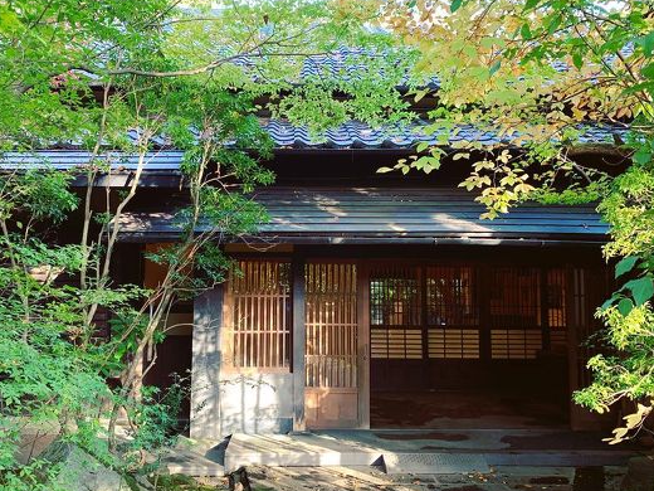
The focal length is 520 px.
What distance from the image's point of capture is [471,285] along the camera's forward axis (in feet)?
41.6

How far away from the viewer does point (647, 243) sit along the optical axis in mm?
4141

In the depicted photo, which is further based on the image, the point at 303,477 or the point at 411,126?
the point at 411,126

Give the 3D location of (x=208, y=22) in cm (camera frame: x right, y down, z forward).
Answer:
(-115, -216, 501)

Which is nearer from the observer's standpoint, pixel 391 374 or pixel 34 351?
pixel 34 351

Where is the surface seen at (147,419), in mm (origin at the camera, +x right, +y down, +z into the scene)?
(-1692, 1644, 4852)

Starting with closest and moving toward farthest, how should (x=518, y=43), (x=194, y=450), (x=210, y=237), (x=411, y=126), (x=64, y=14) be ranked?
1. (x=64, y=14)
2. (x=518, y=43)
3. (x=210, y=237)
4. (x=194, y=450)
5. (x=411, y=126)

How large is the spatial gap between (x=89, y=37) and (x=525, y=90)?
9.64ft

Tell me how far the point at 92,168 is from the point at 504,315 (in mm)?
10277

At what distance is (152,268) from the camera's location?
912 cm

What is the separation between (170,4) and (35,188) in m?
2.06

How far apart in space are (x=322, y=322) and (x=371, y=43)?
4473mm

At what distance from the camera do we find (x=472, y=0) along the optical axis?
3.50m

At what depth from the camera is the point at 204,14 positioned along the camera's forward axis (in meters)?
5.10

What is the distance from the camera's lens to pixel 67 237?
25.4ft

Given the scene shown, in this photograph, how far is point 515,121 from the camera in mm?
4046

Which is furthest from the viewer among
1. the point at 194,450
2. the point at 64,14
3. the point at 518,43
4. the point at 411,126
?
the point at 411,126

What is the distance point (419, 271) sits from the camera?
1240 cm

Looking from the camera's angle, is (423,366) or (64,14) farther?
(423,366)

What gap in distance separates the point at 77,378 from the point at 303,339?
5042 millimetres

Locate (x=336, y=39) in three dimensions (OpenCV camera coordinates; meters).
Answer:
(0.08, -1.84, 4.69)

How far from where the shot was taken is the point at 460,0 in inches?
118

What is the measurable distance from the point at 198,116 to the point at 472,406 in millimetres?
7936
